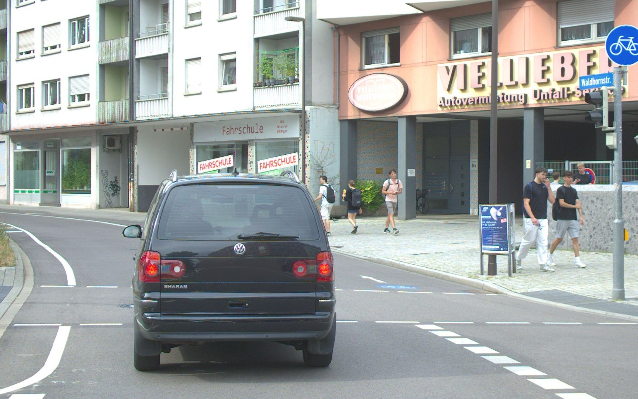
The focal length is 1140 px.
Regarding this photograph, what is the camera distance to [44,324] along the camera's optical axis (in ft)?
44.1

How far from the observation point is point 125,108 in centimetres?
5179

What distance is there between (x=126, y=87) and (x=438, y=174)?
17495 millimetres

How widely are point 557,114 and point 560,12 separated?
4950mm

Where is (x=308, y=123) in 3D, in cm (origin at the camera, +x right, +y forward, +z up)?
(-31, 4106, 259)

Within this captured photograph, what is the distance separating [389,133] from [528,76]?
29.4 feet

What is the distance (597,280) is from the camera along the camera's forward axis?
19.3 m

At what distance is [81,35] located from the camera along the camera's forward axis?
55.8 meters

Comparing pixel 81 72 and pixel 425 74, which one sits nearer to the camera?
pixel 425 74

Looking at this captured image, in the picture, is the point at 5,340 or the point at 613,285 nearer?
the point at 5,340

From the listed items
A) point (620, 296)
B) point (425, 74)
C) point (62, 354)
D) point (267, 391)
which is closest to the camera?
point (267, 391)

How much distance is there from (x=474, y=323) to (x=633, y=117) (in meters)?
27.1

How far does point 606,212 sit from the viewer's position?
934 inches

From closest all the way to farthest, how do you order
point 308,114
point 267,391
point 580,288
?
point 267,391
point 580,288
point 308,114

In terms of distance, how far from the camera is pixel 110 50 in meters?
52.9

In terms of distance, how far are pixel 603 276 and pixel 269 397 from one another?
12.2 meters

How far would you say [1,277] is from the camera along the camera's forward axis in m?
18.4

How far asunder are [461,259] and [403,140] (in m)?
19.6

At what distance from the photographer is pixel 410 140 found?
38.9m

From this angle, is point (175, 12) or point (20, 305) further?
point (175, 12)

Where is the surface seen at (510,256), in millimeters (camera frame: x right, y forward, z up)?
(3441, 20197, -1067)

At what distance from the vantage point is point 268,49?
142 feet

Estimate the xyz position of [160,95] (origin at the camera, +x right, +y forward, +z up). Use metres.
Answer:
(-7.01, 50.95, 4.43)
